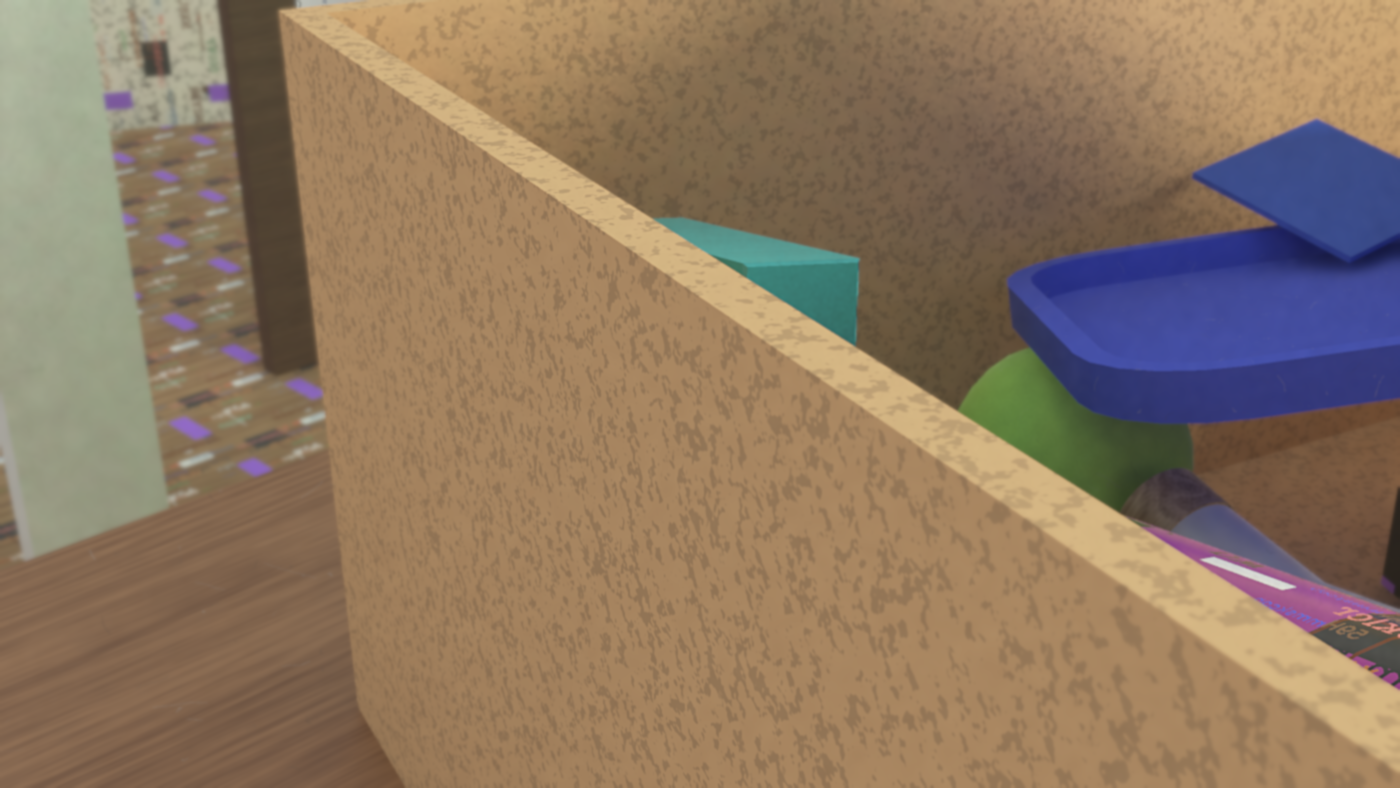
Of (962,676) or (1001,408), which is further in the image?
(1001,408)

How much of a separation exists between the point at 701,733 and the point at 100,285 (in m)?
1.583

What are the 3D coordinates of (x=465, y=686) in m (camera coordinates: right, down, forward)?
(-0.058, 0.072, 0.422)

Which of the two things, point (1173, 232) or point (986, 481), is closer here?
point (986, 481)

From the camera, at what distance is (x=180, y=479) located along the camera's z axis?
2.081 m

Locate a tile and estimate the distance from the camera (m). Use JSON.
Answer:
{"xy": [1316, 187], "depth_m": 0.567}

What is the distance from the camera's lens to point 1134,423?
494mm

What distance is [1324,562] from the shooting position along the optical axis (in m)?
0.611

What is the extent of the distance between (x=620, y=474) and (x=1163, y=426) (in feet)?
0.814

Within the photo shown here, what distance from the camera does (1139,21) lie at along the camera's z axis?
1.892ft

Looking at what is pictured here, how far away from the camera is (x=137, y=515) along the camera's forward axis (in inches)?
72.88

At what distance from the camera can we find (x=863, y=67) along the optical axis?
0.532 meters

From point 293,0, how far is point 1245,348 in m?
1.928

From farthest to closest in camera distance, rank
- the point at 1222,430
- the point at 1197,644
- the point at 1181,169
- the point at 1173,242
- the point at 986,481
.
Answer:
1. the point at 1222,430
2. the point at 1181,169
3. the point at 1173,242
4. the point at 986,481
5. the point at 1197,644

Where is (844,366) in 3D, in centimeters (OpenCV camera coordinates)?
(2.0, -0.4, 23.3)

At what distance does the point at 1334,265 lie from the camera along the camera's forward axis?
0.550 metres

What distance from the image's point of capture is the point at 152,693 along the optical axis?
0.551m
